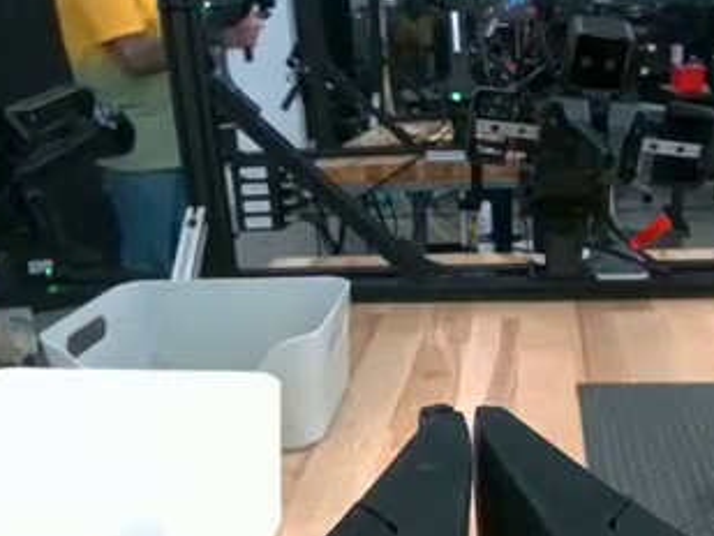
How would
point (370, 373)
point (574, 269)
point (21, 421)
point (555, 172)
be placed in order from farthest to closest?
point (574, 269)
point (370, 373)
point (555, 172)
point (21, 421)

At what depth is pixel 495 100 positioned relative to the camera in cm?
58.5

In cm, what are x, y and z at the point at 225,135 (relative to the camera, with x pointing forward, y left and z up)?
(80.3, 13.4, 13.6)

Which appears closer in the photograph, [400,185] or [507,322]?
[507,322]

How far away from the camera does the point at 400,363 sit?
633 mm

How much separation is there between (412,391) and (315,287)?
11.3 cm

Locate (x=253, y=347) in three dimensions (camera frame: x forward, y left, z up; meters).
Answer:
(0.612, 0.082, -0.065)

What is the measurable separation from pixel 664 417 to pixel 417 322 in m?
0.283

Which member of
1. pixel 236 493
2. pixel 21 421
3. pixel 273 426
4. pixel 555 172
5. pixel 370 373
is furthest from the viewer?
pixel 370 373

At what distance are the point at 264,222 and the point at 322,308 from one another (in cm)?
139.4

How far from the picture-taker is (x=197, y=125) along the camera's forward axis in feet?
2.529

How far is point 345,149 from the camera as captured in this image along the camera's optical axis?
6.374 feet

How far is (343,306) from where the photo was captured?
539 millimetres

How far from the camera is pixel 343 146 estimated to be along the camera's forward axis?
1943 mm

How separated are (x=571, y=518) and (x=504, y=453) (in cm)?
1.7

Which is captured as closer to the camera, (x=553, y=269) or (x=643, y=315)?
(x=643, y=315)

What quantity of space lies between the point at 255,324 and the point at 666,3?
455.9 centimetres

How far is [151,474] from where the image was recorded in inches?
17.19

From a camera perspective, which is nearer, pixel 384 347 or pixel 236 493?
pixel 236 493

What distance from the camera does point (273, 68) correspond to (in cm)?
269.2

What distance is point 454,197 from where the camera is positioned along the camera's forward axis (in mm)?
1951

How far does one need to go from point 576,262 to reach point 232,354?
357mm

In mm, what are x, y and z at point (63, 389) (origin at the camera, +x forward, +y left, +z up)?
(446, 169, -71)
